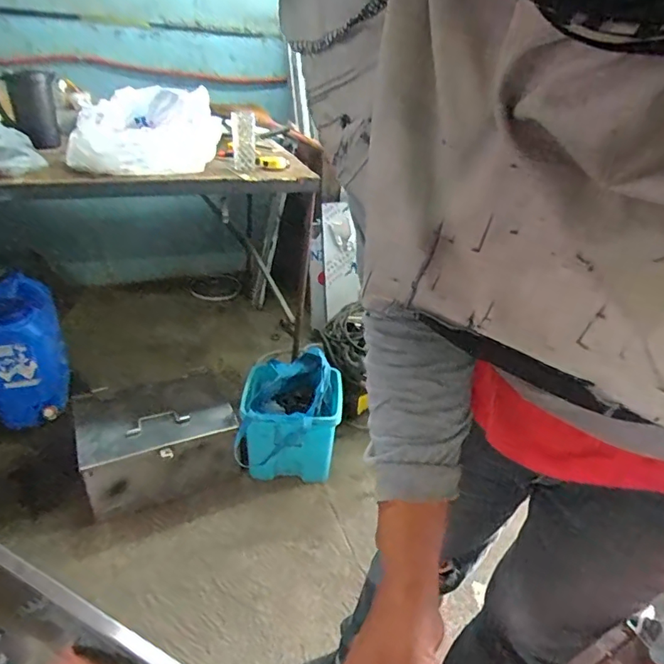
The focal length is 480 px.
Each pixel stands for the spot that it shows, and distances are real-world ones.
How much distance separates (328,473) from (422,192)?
1.243 metres

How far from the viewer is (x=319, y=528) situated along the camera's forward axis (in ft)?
4.180

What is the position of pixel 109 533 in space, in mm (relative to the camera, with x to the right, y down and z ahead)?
(-528, 478, 1132)

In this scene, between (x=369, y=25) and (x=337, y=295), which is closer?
(x=369, y=25)

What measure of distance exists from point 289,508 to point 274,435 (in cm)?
23.0

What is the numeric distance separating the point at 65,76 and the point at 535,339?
5.430 ft

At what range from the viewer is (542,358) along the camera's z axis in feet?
0.788

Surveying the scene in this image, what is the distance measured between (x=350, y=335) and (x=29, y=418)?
99.2cm

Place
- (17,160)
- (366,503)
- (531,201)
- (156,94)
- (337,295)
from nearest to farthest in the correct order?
(531,201) < (17,160) < (156,94) < (366,503) < (337,295)

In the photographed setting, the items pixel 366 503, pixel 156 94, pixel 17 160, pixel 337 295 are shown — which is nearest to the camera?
pixel 17 160

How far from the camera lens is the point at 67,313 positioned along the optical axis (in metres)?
1.581

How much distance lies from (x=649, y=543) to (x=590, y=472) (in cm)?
8.7

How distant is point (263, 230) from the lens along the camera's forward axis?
198.6 centimetres

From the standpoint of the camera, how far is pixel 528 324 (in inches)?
9.41

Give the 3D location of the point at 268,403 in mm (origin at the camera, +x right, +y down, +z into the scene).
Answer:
(-171, 195, 1293)

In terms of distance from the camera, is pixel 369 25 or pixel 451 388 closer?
pixel 369 25

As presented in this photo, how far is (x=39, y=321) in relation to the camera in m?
1.399

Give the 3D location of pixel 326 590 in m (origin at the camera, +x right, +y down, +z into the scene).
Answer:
(-0.015, 0.631, 1.165)

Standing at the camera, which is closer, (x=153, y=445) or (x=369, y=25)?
(x=369, y=25)

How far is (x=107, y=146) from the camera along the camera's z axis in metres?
1.090

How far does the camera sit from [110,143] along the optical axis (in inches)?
42.67

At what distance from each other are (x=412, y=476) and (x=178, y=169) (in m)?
1.029

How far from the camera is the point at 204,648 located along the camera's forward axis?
3.510ft
